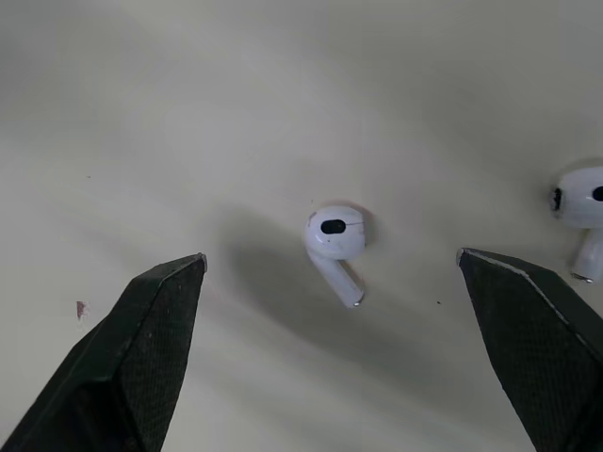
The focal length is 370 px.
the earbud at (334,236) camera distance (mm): 102
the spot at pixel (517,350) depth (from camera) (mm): 75
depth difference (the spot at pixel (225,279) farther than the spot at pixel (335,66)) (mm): 21
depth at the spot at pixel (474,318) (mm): 108
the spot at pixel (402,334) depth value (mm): 114
